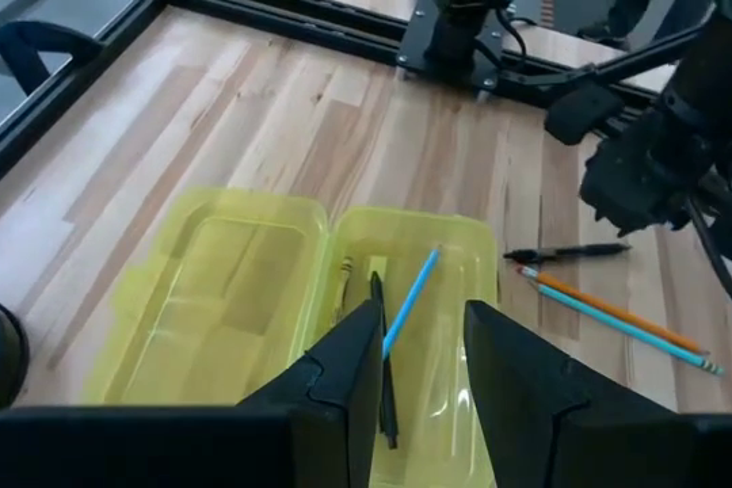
> fingertips to the orange pencil, forward component along the gripper's pointing direction only? Use a full sentence.
Ignoring sideways offset, the orange pencil is ahead of the fingertips along the gripper's pointing direction by 0.253 m.
> How do I reposition the tool tip sideways and up or down so it's aimed at the orange pencil? Use a full sentence.
You point straight at the orange pencil after moving 0.264 m to the right and 0.165 m down.
